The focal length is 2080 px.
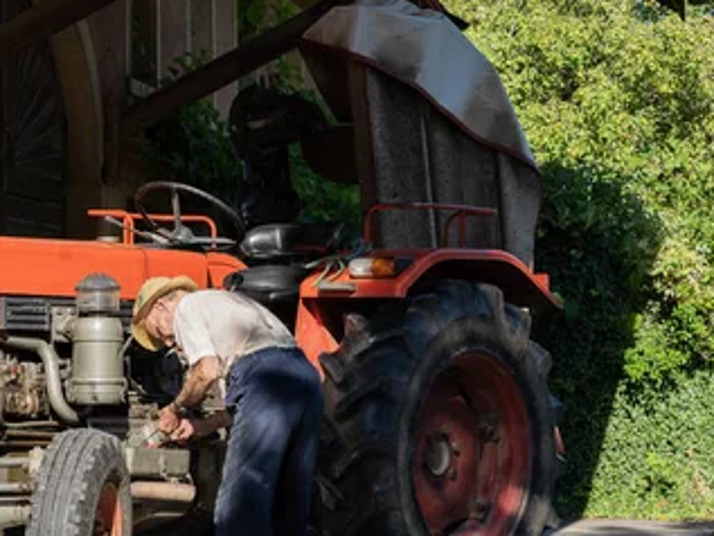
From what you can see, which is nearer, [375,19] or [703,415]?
[375,19]

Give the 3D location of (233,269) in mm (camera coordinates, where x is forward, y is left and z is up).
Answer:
(8373, 500, -5)

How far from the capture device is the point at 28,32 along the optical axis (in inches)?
505

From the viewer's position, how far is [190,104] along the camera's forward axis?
15489 mm

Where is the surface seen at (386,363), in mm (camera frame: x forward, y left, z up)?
(7736, -109, -356)

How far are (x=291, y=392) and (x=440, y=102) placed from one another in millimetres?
3281

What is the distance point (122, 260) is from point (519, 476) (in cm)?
194

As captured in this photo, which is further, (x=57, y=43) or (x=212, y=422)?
(x=57, y=43)

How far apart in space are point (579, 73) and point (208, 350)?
15.3 metres

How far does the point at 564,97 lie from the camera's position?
22.4m

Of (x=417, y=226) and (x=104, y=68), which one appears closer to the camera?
(x=417, y=226)

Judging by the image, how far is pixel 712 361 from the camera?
50.2 feet

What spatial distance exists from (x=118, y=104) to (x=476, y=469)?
7.77 meters

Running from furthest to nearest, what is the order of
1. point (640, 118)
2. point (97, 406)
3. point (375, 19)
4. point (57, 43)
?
1. point (640, 118)
2. point (57, 43)
3. point (375, 19)
4. point (97, 406)

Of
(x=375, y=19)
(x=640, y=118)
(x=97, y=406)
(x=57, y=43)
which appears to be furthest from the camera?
(x=640, y=118)

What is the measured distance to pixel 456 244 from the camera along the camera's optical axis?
422 inches

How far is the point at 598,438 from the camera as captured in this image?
15269mm

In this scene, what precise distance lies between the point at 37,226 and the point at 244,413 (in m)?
8.01

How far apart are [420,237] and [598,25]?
41.0 ft

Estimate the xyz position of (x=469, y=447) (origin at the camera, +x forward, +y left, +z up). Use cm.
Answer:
(852, -46, -73)

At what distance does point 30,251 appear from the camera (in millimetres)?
7550

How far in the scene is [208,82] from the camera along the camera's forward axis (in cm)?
1479

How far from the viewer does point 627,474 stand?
602 inches
